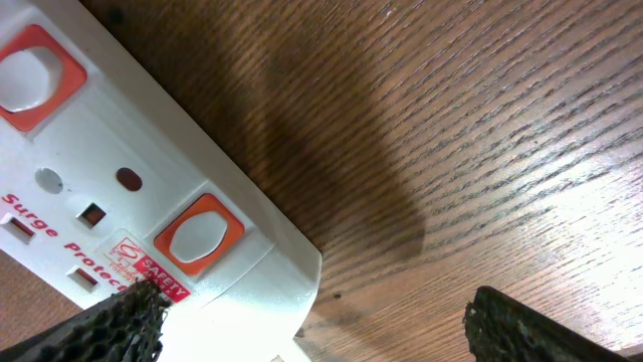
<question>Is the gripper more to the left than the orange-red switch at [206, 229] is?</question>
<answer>No.</answer>
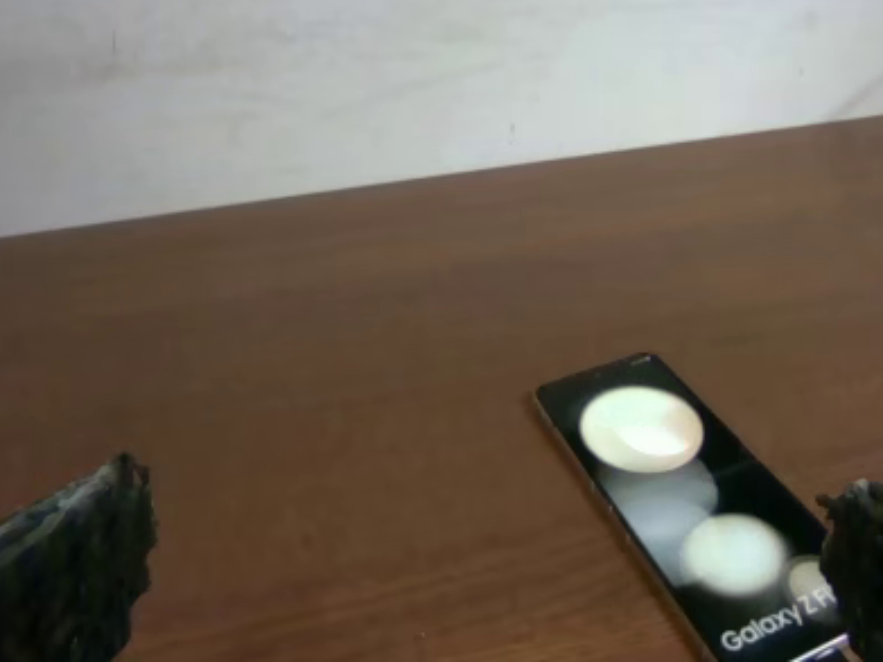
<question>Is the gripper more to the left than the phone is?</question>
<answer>Yes.</answer>
